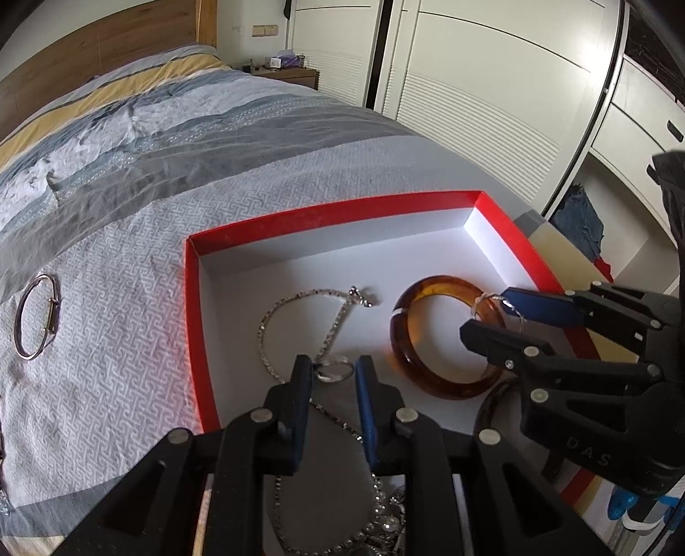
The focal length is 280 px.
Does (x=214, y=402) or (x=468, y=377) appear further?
(x=468, y=377)

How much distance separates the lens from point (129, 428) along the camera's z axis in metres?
0.089

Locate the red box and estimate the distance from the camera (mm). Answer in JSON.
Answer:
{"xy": [195, 304], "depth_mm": 109}

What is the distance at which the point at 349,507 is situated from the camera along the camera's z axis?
87 mm

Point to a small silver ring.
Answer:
[335, 369]

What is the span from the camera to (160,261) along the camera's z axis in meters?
0.150

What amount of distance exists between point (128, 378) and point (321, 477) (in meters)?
0.109

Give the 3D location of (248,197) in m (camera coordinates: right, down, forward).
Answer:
(-0.071, -0.062, 0.196)

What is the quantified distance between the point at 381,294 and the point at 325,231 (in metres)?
0.049

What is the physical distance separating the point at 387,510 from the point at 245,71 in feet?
5.494

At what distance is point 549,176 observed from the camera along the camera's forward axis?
2.159ft

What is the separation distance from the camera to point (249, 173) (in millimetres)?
221

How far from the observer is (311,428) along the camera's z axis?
0.110 metres

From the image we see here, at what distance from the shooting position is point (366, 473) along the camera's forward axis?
0.099 m

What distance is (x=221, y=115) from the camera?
35.9 cm

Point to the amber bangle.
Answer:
[444, 334]

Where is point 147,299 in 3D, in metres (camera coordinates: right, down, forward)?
(-0.116, 0.011, 0.134)

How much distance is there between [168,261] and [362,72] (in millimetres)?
1331

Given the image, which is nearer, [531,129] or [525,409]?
[525,409]

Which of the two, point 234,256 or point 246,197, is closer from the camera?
point 234,256
